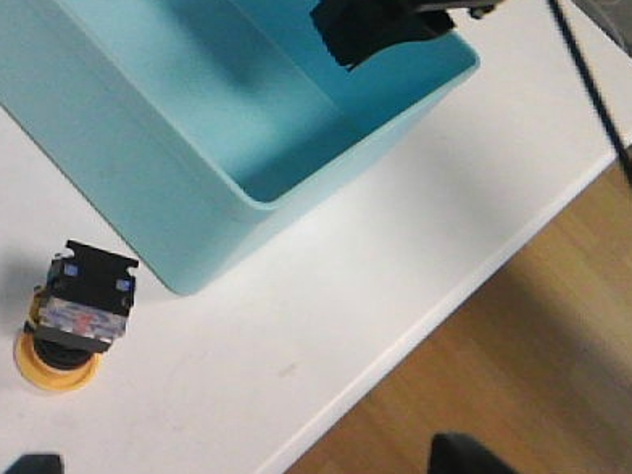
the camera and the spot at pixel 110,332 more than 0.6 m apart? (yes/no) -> No
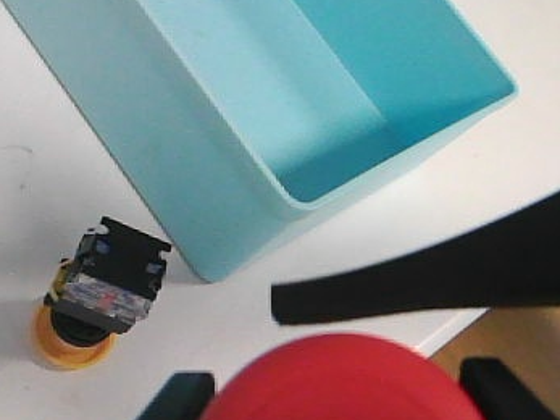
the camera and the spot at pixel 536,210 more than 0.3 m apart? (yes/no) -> No
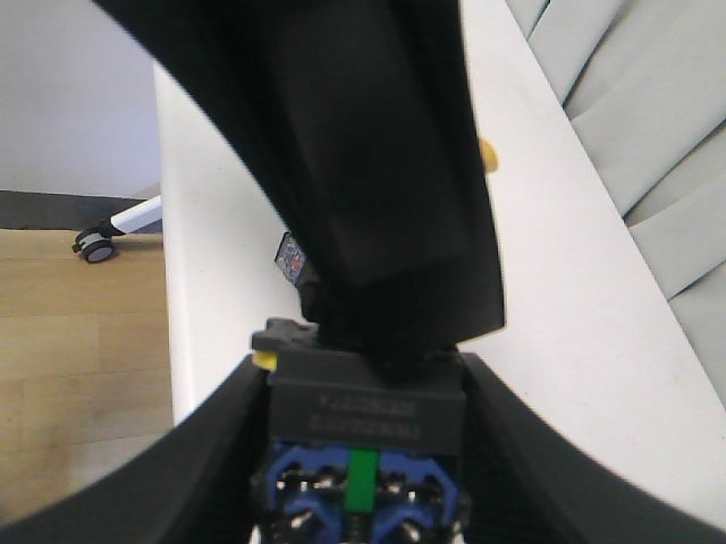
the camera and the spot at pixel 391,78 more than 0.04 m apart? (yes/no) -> Yes
